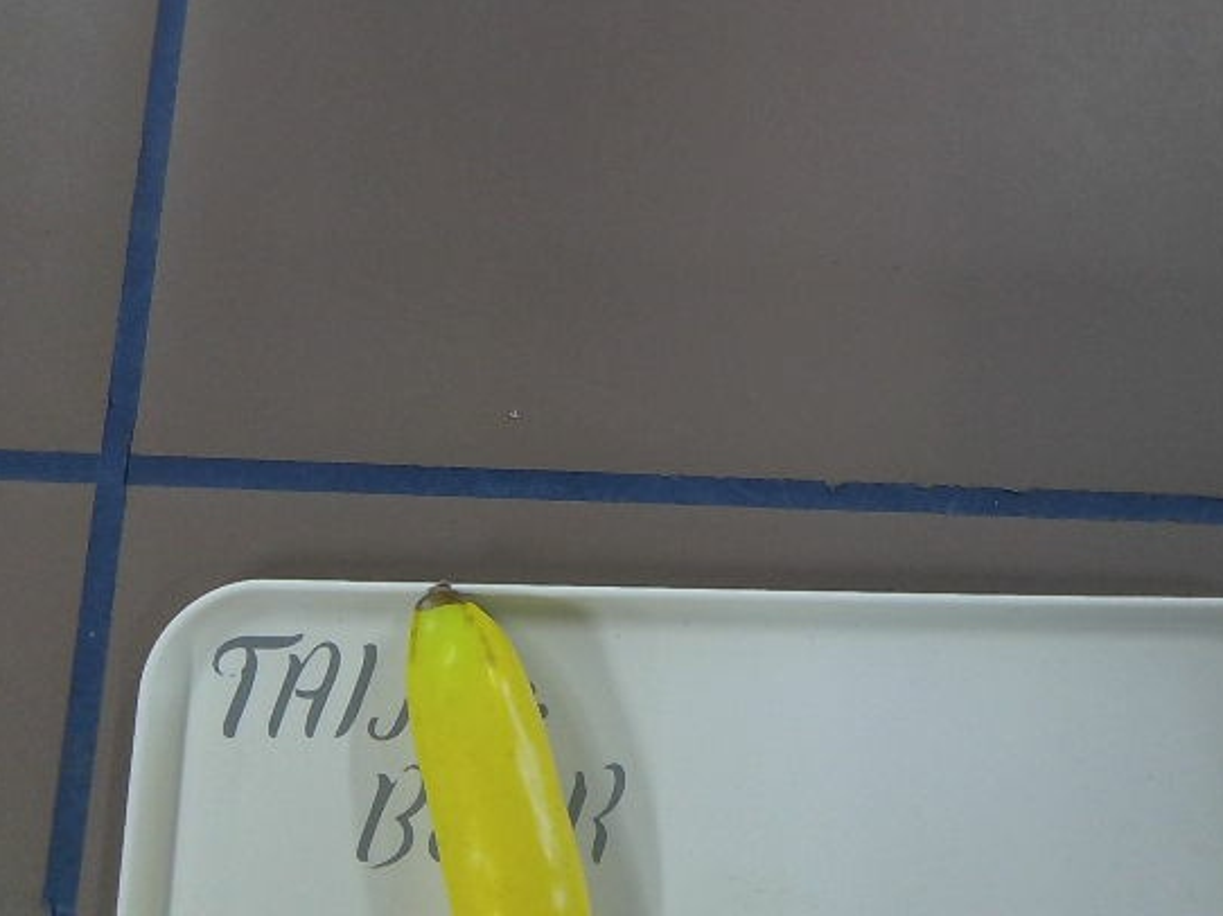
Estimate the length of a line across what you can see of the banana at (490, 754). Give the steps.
Real size ≈ 3.7 cm
Edge pixels: (420, 771), (547, 742)
Apparent size = √((547 − 420)² + (771 − 742)²) = 130 px
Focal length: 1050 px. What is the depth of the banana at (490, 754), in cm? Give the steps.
Distance = focal length × real size / apparent size = 1050 × 3.7 / 130 = 29.9 cm
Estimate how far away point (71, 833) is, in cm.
31.7
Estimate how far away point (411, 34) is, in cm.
37.6
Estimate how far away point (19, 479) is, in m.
0.336
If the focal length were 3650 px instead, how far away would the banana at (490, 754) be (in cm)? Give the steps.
Distance = focal length × real size / apparent size = 3650 × 3.7 / 130 = 103.9 cm
